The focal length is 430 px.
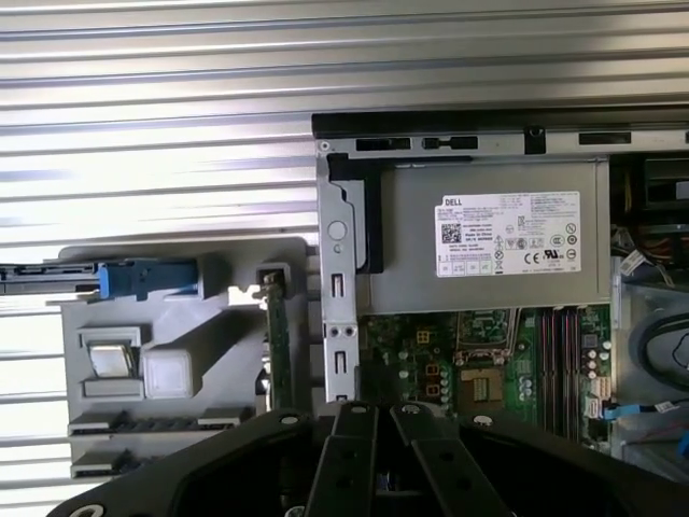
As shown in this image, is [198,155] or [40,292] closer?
[40,292]

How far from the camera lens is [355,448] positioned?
9.4 cm

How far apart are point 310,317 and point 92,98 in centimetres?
27.0

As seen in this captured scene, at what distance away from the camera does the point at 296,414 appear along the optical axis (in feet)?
0.379

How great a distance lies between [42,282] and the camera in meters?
0.223

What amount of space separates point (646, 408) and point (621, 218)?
17.8cm

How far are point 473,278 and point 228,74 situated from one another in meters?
0.280

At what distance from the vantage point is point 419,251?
0.223m

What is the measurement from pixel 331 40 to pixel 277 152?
0.352ft

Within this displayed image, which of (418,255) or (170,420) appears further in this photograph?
(170,420)

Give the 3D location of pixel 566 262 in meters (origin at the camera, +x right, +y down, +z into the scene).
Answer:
(0.118, -0.001, 0.225)

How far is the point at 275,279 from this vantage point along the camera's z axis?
329 millimetres

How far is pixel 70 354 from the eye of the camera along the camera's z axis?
14.56 inches

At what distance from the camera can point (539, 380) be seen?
0.371m

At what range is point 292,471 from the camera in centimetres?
10.8

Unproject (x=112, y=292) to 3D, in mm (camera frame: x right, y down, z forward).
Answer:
(-119, 15, 215)

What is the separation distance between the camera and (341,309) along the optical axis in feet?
0.685

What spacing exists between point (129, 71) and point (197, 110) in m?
0.068

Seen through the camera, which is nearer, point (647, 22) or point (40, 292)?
point (40, 292)

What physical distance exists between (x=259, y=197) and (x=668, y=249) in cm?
34.5

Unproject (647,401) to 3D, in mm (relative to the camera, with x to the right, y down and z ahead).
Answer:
(281, 128, 391)
